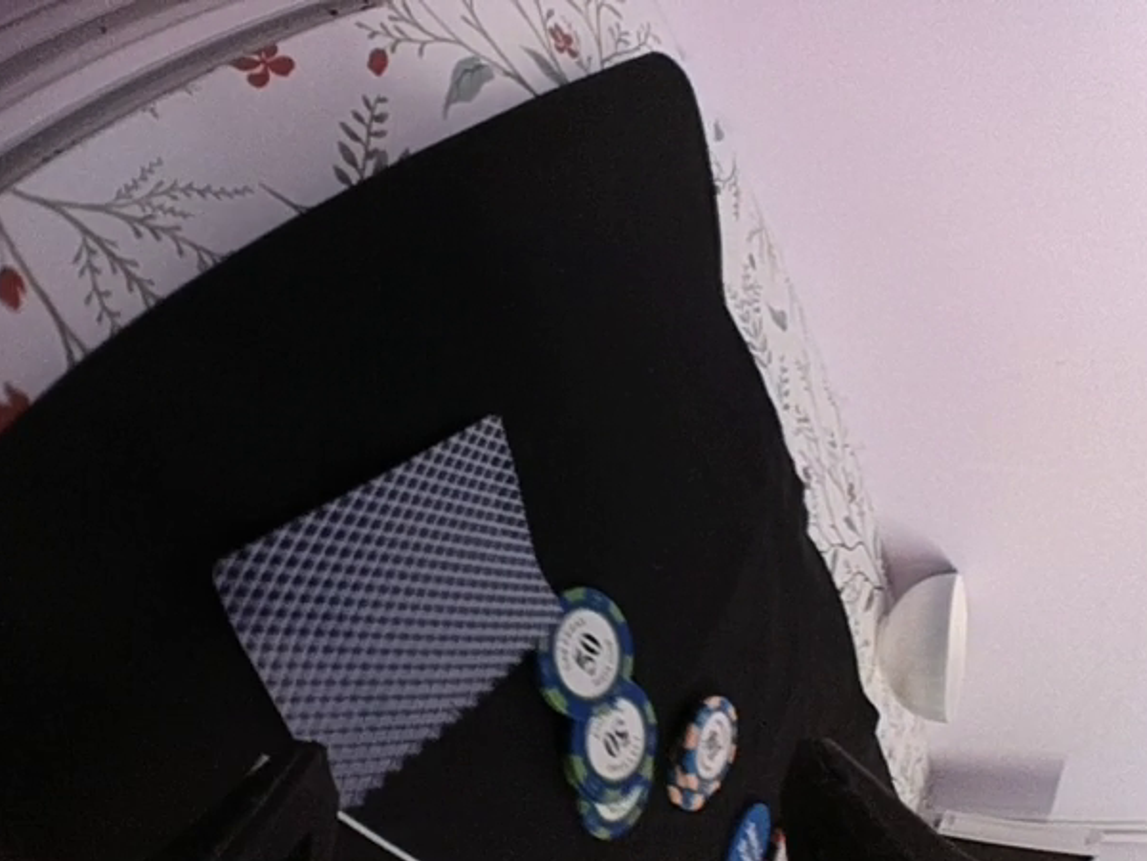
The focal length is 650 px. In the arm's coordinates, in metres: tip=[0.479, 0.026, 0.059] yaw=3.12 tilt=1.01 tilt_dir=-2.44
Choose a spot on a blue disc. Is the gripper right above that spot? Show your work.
Blue disc: pixel (612, 750)
Where the gripper would land: (362, 714)
Gap right in the picture ≈ 0.086 m
Gap up in the picture ≈ -0.026 m
Picture right, in the arm's axes = (cos(yaw), sin(yaw)) = (cos(3.12), sin(3.12)) = (-1.000, 0.022)
Picture up, in the arm's axes = (-sin(yaw), cos(yaw)) = (-0.022, -1.000)
Move = gap right * picture right + gap up * picture up = 0.086 * (-1.000, 0.022) + (-0.026) * (-0.022, -1.000) = (-0.085, 0.028) m
Target = tip + move = (0.479, 0.026) + (-0.085, 0.028) = (0.394, 0.054) m
Distance to move = sqrt((-0.085)^2 + 0.028^2) = 0.089 m
Lined up (within 0.02 m)? 0.089 >= 0.02, so no
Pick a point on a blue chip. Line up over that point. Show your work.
Blue chip: pixel (587, 649)
Where the gripper would land: (362, 714)
Gap right in the picture ≈ 0.076 m
Gap up in the picture ≈ 0.008 m
Picture right, in the arm's axes = (cos(yaw), sin(yaw)) = (cos(3.12), sin(3.12)) = (-1.000, 0.022)
Picture up, in the arm's axes = (-sin(yaw), cos(yaw)) = (-0.022, -1.000)
Move = gap right * picture right + gap up * picture up = 0.076 * (-1.000, 0.022) + 0.008 * (-0.022, -1.000) = (-0.076, -0.006) m
Target = tip + move = (0.479, 0.026) + (-0.076, -0.006) = (0.403, 0.020) m
Distance to move = sqrt((-0.076)^2 + (-0.006)^2) = 0.076 m
Lined up before moving (within 0.02 m)? 0.076 >= 0.02, so no
